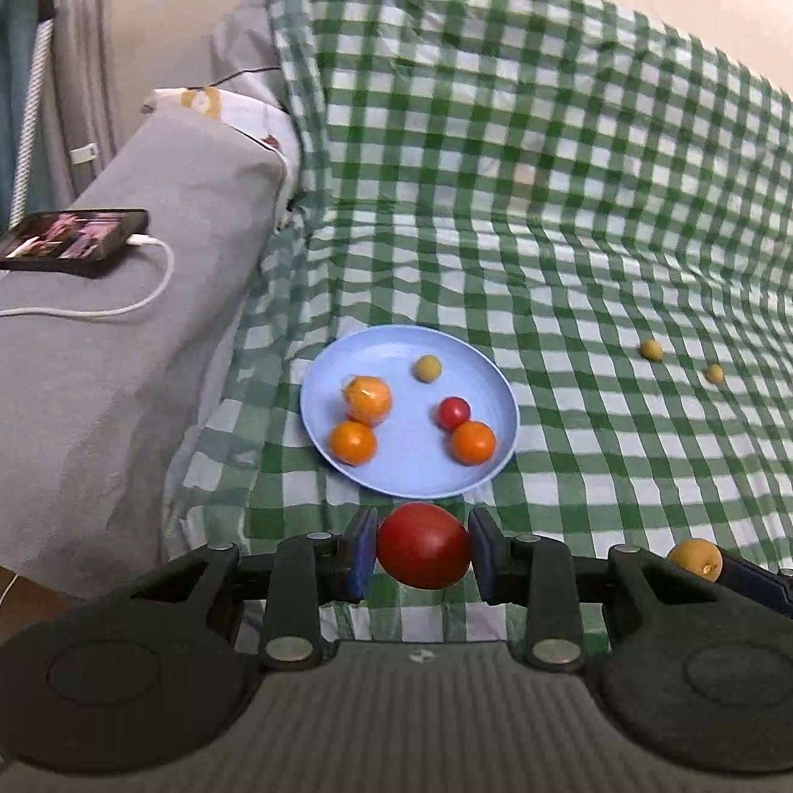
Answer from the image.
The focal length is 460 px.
(1) is the blue plate over 8 cm wide
1) No
2) Yes
Solution: 2
(2) Of the two, the phone and the small red tomato, which one is farther back?
1) the small red tomato
2) the phone
Solution: 1
(3) Tell me which of the small yellow fruit and the green-white checked cloth is more distant from the lens.
1) the small yellow fruit
2) the green-white checked cloth
Solution: 2
(4) How far would I have to move to get from the phone at (68, 241) to the blue plate at (395, 348) in a straight line?
1) 4.6 cm
2) 16.8 cm
3) 8.8 cm
4) 32.3 cm
Solution: 4
(5) how far is it the small yellow fruit at (426, 368) to the grey armrest at (102, 318)
1) 28.8 cm
2) 61.9 cm
Solution: 1
(6) Nearer to camera: the blue plate, or the grey armrest?
1) the blue plate
2) the grey armrest
Solution: 2
(7) Between the small red tomato at (454, 413) and the green-white checked cloth at (560, 244), how far is it?
1) 39.3 cm
2) 59.6 cm
Solution: 1
